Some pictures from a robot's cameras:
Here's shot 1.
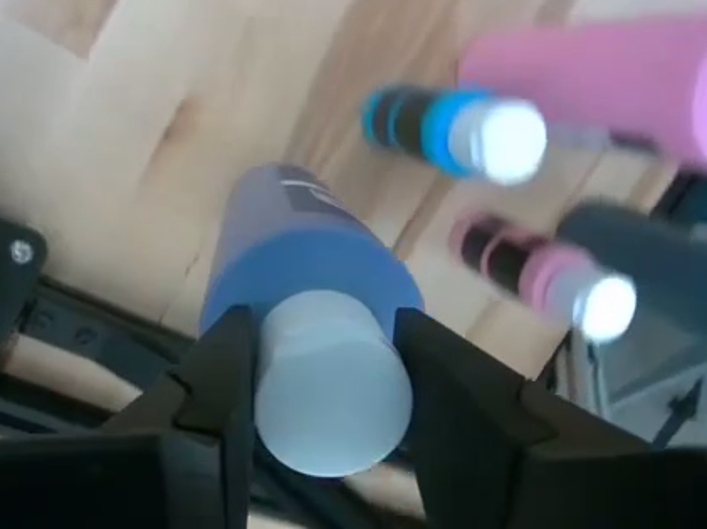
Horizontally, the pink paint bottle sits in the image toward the right.
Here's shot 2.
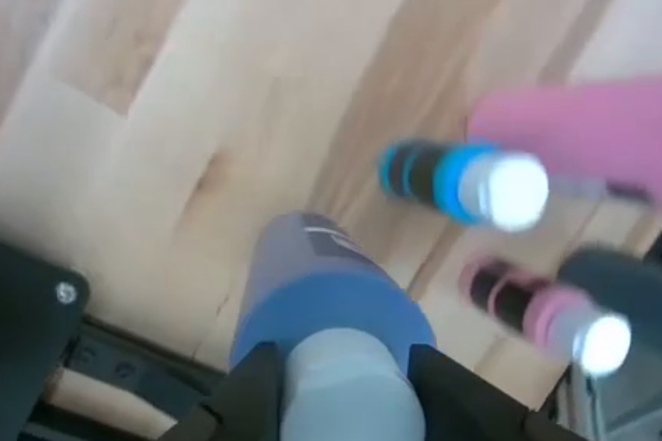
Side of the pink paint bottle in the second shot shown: right.
